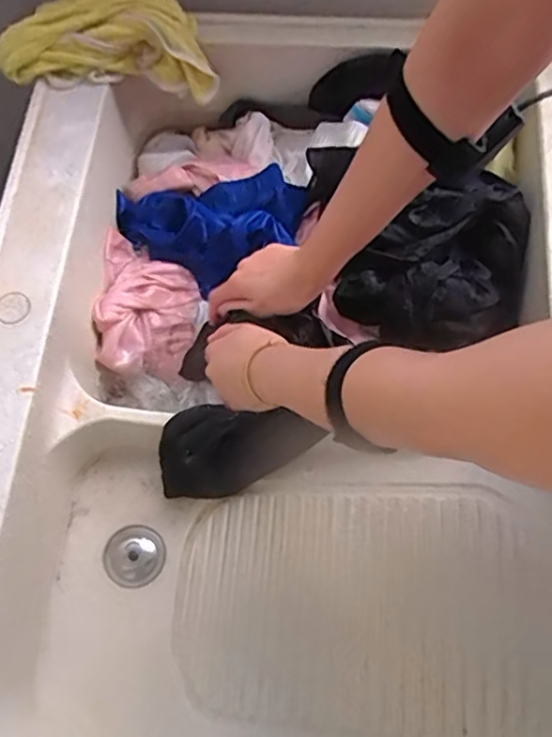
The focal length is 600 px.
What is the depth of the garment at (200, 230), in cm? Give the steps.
Endpoints: (116, 227), (308, 192)
Actual size ~ 22.6 cm
Size in the image = sqrt((308 - 116)**2 + (227 - 192)**2) = 195 px
Depth = focal length * actual size / size in the image = 600 * 22.6 / 195 = 69.5 cm
